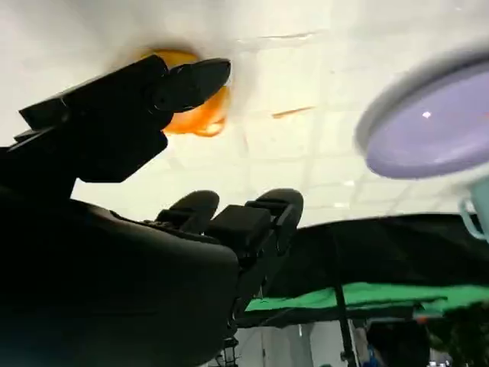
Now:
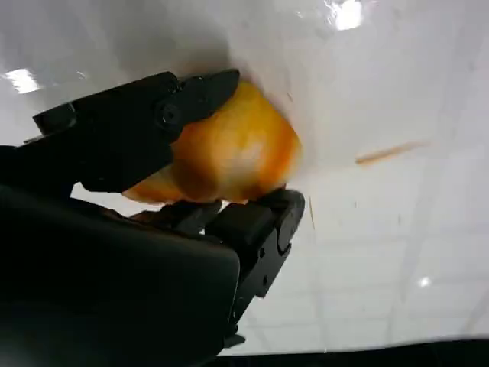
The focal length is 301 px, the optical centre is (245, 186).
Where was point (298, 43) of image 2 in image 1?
[237, 54]
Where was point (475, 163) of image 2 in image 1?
[340, 118]
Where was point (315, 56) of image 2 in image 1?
[248, 61]
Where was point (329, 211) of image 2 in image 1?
[257, 143]
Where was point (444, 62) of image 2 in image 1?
[319, 68]
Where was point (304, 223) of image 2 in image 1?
[241, 150]
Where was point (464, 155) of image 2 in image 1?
[334, 114]
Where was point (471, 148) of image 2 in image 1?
[337, 110]
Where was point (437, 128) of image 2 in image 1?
[318, 100]
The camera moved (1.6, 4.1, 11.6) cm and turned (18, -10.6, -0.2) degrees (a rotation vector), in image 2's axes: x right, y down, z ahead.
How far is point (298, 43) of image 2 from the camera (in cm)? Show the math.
Same point in image 1: (237, 54)
Lens distortion: small
With the camera's turn undone = (237, 54) rotated by (-18, 10.6, 0.2) degrees = (292, 155)
Shift in y = 155 - 43 = 112 px
Pixels from centre = 155 - 186 = -31 px
Depth = (focal length * move down - pixels from centre * move ahead) / shift = (301 * 4.1 - (-31) * 11.6) / 112 = (1234.1 - (-359.6)) / 112 = 1593.7 / 112 = 14.2 cm
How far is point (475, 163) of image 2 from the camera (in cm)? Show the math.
Same point in image 1: (340, 118)
Lens distortion: small
With the camera's turn undone = (340, 118) rotated by (-18, 10.6, 0.2) degrees = (403, 213)
Shift in x = 403 - 475 = -72 px
Pixels from centre = 403 - 245 = 158 px
Depth = (focal length * move right - pixels from centre * move ahead) / shift = (301 * 1.6 - 158 * 11.6) / (-72) = (481.6 - 1832.8) / (-72) = -1351.2 / (-72) = 18.8 cm
